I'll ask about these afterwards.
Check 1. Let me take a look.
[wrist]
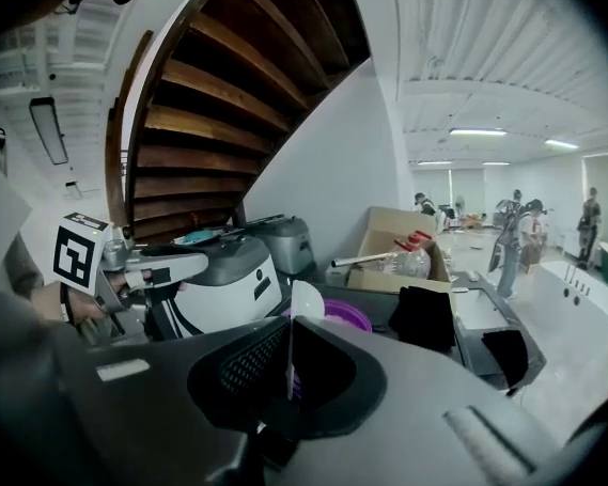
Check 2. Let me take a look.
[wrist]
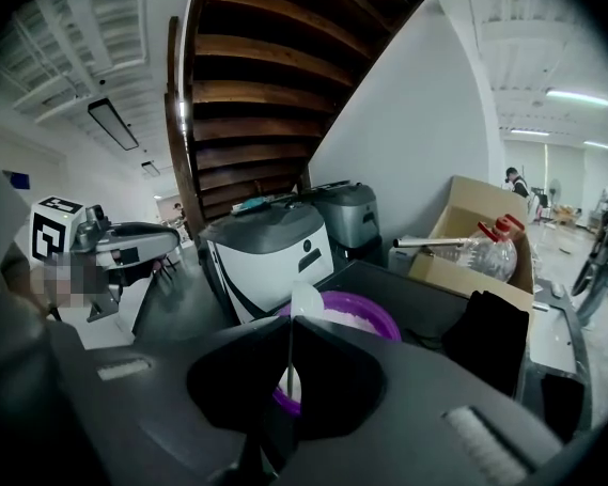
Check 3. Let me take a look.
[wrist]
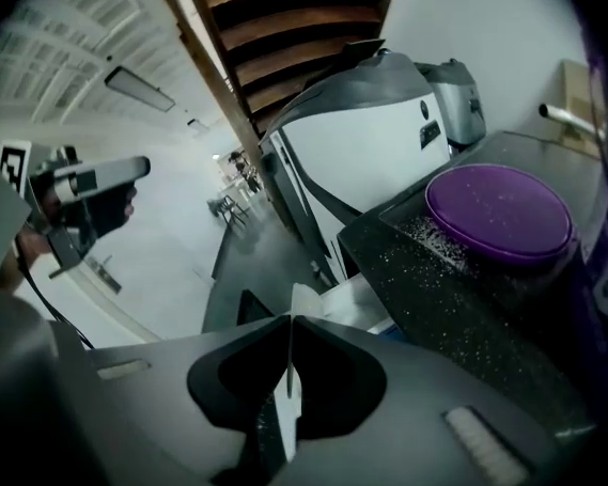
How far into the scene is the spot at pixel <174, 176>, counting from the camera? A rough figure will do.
205 cm.
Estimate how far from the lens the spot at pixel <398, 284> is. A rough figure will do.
11 cm.
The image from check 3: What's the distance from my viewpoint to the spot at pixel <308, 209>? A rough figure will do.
60 cm.
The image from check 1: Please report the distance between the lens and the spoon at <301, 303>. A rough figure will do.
12 cm.
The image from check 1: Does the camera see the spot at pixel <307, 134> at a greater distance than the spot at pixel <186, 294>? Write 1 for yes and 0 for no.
1
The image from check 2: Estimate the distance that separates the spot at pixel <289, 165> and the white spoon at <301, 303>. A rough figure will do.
189 cm.
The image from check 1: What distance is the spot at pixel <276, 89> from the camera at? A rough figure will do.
86 cm.
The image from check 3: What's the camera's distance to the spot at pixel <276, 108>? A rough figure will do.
115 cm.
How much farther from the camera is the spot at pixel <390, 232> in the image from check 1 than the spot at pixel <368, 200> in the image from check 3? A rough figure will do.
83 cm.
